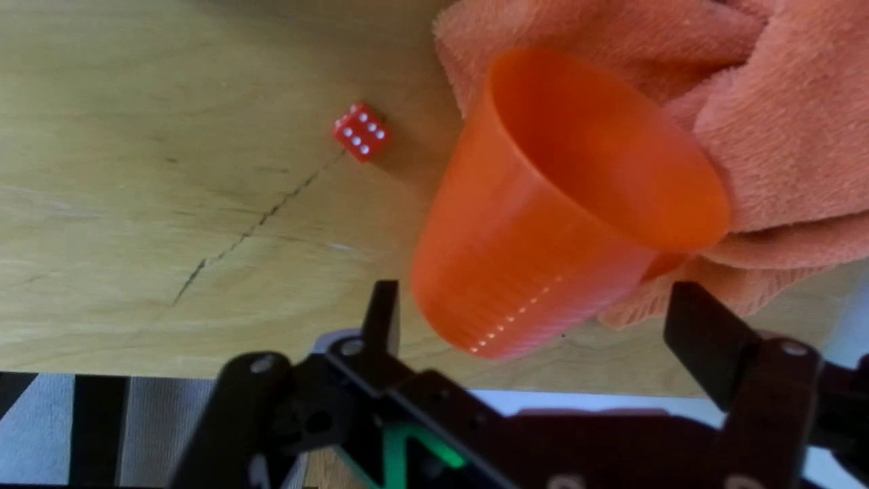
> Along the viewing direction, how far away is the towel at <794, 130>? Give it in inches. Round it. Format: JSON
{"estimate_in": 5}
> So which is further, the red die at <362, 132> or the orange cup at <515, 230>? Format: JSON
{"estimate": "red die"}
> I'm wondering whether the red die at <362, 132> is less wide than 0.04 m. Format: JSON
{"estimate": true}
